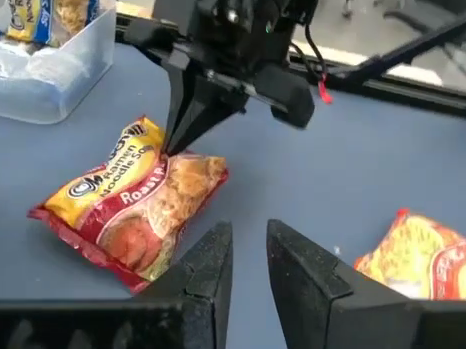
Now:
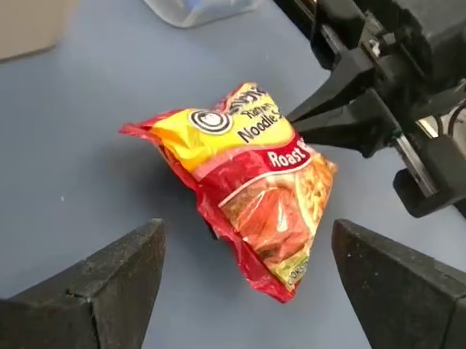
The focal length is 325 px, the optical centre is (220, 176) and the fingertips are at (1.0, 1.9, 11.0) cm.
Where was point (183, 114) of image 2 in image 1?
[63, 190]
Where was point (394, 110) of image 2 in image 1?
[230, 73]
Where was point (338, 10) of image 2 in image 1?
[140, 36]
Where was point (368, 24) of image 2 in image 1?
[171, 27]
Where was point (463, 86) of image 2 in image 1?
[246, 31]
